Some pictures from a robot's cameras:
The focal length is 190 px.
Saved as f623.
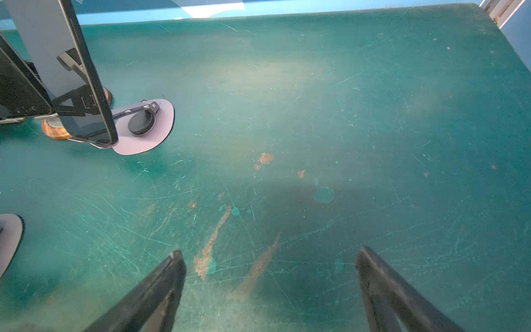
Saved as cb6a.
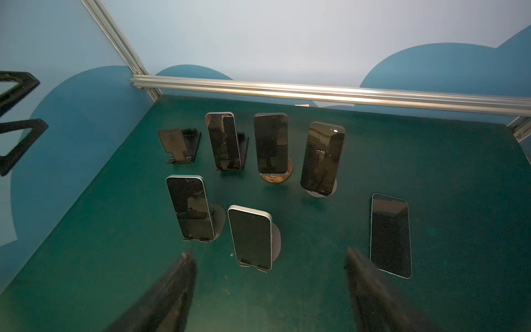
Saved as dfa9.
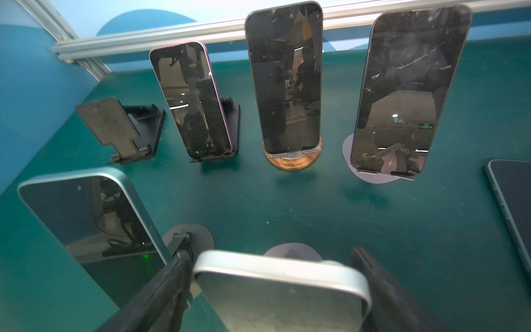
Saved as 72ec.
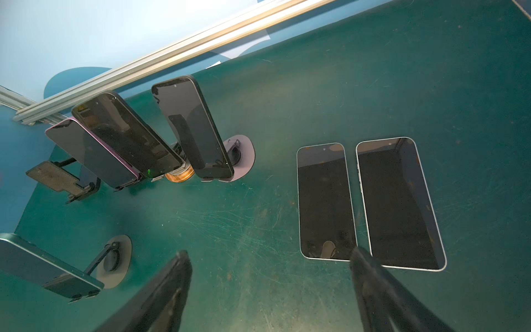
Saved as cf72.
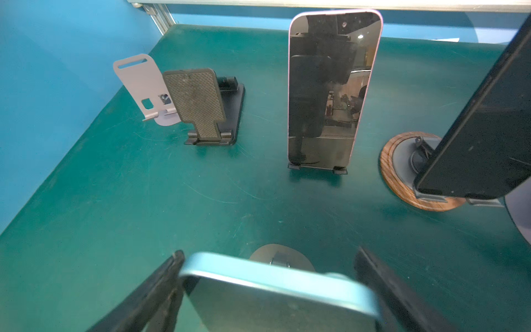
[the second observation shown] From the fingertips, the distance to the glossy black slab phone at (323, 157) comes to 320 mm.
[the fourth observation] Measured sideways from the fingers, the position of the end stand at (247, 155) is 33 mm left.
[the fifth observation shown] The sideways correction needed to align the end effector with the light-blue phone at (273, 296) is 3 mm right.
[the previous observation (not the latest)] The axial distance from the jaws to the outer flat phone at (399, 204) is 117 mm.
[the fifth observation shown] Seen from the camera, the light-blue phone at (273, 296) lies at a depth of 62 mm.
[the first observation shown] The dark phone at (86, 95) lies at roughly 168 mm from the camera.
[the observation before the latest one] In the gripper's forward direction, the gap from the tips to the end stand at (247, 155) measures 239 mm.
